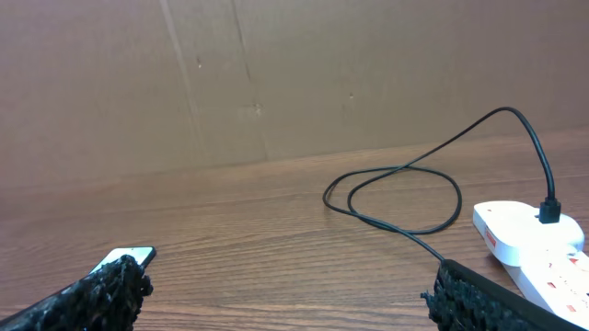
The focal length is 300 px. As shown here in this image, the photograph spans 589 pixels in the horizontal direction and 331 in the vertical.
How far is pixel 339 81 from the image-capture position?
56.0cm

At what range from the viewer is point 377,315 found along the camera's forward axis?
0.912 ft

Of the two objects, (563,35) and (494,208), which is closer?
(494,208)

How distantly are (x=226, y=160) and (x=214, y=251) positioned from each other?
29.1cm

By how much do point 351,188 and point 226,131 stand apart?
30.1 cm

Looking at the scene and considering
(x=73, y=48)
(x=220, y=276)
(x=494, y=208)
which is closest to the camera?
(x=494, y=208)

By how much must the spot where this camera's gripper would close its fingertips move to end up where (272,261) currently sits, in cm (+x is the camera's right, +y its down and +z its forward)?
(-2.4, 8.6, 27.6)

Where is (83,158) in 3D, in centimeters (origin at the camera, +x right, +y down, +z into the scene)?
(-51.6, -1.4, 73.1)

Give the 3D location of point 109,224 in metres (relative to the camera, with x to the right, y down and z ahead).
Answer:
(-0.331, 0.110, 0.535)

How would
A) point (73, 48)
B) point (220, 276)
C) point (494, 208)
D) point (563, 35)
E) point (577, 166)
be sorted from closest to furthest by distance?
point (494, 208), point (220, 276), point (577, 166), point (563, 35), point (73, 48)

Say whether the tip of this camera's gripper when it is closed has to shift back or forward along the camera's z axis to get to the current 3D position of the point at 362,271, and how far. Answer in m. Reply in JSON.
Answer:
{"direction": "forward", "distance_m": 0.234}

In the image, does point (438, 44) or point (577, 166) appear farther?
point (438, 44)

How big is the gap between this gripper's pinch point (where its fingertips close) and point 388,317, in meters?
0.228

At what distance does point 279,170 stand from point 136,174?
14.75 inches

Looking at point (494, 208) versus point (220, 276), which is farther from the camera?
point (220, 276)

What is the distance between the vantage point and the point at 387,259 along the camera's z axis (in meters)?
0.338

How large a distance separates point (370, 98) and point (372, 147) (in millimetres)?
99

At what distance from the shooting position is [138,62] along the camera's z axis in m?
0.606

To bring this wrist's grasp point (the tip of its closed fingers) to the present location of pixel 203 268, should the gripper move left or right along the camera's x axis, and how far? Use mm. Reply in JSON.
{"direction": "left", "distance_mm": 114}

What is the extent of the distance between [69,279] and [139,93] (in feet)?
1.260

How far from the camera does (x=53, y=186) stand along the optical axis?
779 mm

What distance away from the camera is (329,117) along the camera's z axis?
23.28 inches

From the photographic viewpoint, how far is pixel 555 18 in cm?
46.8

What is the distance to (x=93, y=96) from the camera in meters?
0.655

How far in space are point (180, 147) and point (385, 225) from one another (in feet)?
1.594

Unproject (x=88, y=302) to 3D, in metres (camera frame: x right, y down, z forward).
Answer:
(-0.048, 0.032, 0.069)

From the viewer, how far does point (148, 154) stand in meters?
0.695
